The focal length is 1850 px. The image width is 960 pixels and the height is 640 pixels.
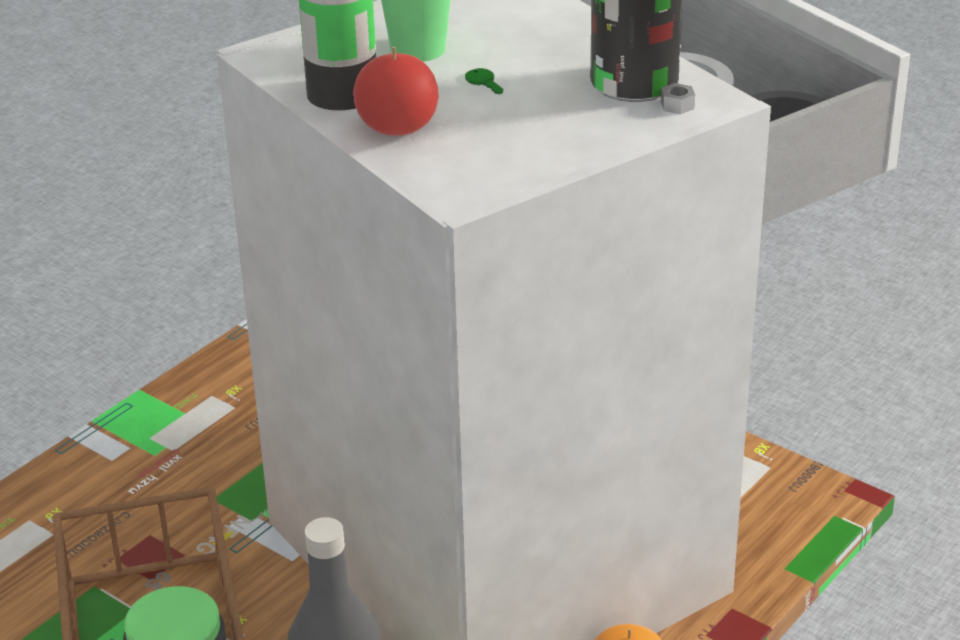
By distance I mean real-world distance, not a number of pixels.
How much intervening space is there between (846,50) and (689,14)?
0.689 ft

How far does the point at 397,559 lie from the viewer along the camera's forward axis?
1672 millimetres

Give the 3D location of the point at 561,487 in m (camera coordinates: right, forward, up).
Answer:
(0.070, 1.591, -0.144)

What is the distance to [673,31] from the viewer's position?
1.503 meters

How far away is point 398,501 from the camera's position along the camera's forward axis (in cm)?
162.5

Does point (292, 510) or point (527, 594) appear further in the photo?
point (292, 510)

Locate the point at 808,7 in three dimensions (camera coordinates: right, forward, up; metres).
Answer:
(0.302, 1.703, 0.287)

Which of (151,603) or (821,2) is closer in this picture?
(151,603)

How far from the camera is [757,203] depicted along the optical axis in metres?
1.566

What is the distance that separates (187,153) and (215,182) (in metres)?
0.157

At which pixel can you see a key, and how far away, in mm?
[483, 79], 1561 mm

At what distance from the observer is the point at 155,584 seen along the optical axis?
1851 millimetres

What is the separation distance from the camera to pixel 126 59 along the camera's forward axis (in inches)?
184.91

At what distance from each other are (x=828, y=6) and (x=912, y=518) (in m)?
2.041

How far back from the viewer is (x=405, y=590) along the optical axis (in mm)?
1682

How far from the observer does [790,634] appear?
2.973 m

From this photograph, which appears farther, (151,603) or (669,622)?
(669,622)

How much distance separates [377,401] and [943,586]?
173.7 cm
